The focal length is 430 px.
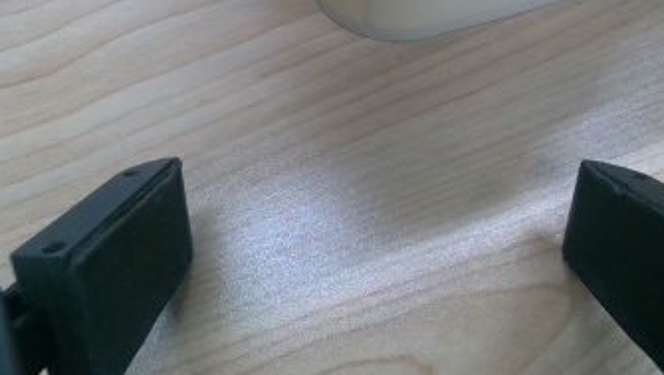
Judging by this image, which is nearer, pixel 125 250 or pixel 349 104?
pixel 125 250

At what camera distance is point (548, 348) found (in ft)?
0.305

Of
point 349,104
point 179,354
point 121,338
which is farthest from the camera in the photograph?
point 349,104

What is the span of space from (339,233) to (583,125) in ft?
0.240

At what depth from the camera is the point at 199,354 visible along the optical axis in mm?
97

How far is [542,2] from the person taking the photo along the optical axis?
0.132 meters

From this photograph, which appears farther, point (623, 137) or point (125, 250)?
point (623, 137)

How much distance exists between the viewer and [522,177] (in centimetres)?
10.9

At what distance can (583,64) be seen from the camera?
122mm

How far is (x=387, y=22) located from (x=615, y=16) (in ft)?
0.234

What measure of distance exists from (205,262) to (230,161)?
27 mm

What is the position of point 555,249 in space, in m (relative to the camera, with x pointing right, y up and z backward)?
(0.054, -0.015, -0.102)

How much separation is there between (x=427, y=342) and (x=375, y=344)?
11mm

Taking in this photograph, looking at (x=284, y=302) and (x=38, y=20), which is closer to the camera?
(x=284, y=302)

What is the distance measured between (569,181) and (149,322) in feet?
0.334

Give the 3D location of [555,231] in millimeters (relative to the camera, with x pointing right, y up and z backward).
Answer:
(55, -11, -103)

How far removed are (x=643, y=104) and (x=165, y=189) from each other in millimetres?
126

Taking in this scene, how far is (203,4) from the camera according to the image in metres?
0.137

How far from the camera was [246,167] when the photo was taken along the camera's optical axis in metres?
0.114

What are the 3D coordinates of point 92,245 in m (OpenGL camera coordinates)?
(-0.034, -0.008, -0.062)

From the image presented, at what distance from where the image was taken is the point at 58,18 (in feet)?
0.448

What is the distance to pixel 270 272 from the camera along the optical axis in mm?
103

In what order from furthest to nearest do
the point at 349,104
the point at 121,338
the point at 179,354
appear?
the point at 349,104 > the point at 179,354 > the point at 121,338
